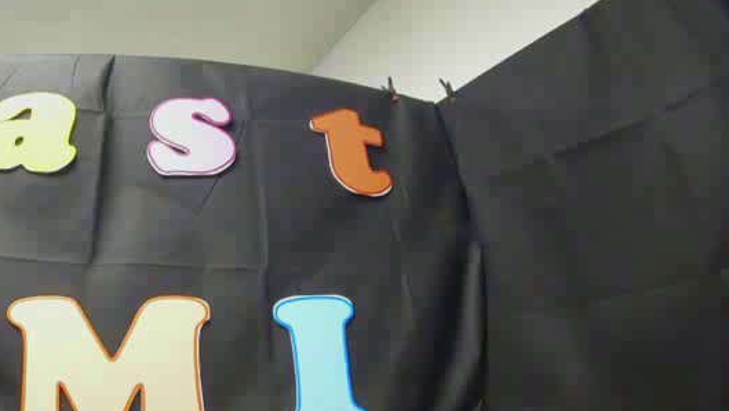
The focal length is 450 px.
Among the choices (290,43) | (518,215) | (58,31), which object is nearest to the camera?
(518,215)

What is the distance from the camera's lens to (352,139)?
1.056 meters

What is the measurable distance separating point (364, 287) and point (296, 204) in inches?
8.97

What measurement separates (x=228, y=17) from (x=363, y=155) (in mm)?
1181

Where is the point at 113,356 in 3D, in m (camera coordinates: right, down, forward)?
(-0.381, 0.265, 0.564)

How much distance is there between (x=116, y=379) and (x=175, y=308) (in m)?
0.169

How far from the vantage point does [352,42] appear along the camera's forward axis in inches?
72.41

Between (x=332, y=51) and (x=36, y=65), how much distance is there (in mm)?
1388

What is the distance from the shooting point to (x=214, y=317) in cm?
68.6

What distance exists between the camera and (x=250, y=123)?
0.943m

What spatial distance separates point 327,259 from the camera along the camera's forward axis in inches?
33.70

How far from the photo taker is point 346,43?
1.875 metres

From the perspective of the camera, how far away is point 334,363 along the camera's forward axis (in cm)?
76.1

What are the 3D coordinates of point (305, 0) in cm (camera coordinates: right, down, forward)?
(-14.6, -101.0, 174.7)

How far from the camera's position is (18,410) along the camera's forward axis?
44.3cm

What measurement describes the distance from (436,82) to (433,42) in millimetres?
199

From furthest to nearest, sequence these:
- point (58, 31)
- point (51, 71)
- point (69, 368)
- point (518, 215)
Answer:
point (58, 31) → point (518, 215) → point (51, 71) → point (69, 368)

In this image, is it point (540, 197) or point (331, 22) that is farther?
point (331, 22)

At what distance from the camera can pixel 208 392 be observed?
620 millimetres

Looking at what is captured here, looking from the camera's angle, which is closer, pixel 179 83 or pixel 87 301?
pixel 87 301

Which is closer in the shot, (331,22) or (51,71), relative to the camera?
(51,71)

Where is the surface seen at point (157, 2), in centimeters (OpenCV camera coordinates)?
(-72.8, -102.2, 155.5)

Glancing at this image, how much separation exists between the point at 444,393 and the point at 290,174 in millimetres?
611
